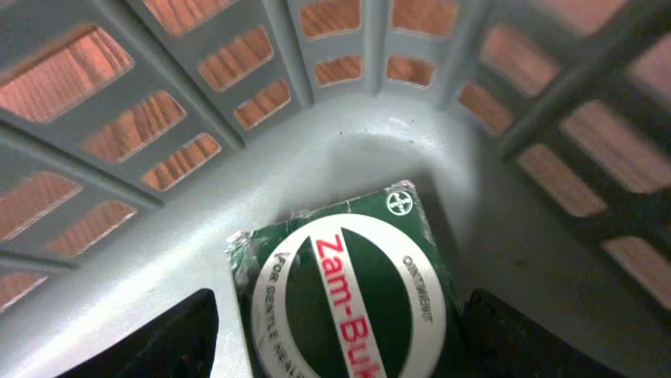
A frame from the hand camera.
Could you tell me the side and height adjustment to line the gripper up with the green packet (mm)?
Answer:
2 to the right; 8 up
